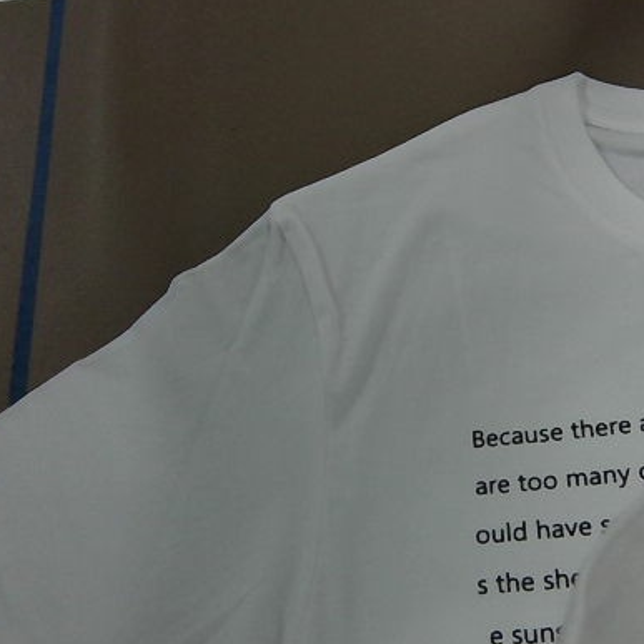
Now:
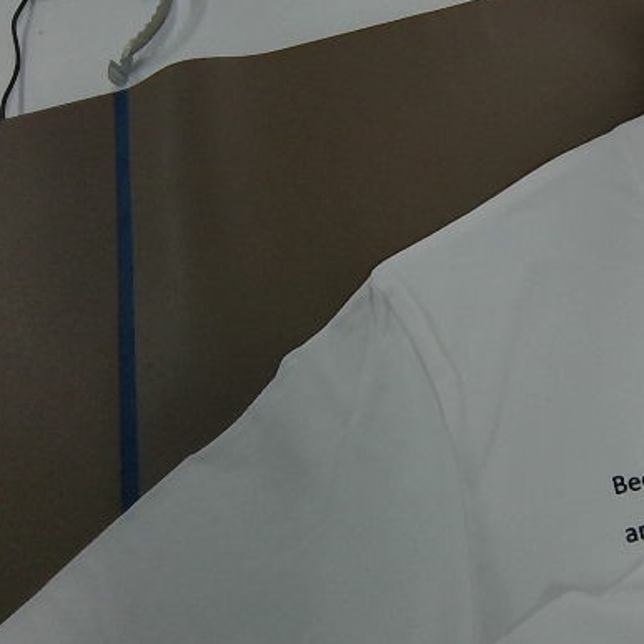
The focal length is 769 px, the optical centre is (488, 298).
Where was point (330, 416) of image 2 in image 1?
[214, 340]
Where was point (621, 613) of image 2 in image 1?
[456, 559]
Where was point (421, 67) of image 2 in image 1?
[355, 2]
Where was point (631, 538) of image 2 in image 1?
[480, 491]
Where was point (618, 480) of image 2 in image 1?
[477, 434]
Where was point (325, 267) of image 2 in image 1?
[231, 193]
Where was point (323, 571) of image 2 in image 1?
[186, 485]
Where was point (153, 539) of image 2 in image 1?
[34, 436]
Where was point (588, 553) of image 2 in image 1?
[435, 499]
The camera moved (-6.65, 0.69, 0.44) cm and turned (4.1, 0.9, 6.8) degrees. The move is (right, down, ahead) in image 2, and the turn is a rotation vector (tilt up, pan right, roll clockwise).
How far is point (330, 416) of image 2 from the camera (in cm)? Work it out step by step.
Match in image 1: (214, 340)
Lens distortion: small
With the camera's turn undone = (214, 340) rotated by (-4.1, -0.9, -6.8) degrees = (208, 429)
Parallax in x = 208 - 330 = -122 px
Pixels from centre = 208 - 488 = -280 px
Depth = (focal length * move right - pixels from centre * move ahead) / parallax = (769 * (-6.65) - (-280) * 0.44) / (-122) = (-5113.85 - (-123.2)) / (-122) = -4990.65 / (-122) = 40.9 cm
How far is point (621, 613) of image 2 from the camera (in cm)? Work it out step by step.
Match in image 1: (456, 559)
Lens distortion: small
With the camera's turn undone = (456, 559) rotated by (-4.1, -0.9, -6.8) degrees = (478, 625)
Parallax in x = 478 - 621 = -143 px
Pixels from centre = 478 - 488 = -10 px
Depth = (focal length * move right - pixels from centre * move ahead) / parallax = (769 * (-6.65) - (-10) * 0.44) / (-143) = (-5113.85 - (-4.4)) / (-143) = -5109.45 / (-143) = 35.7 cm
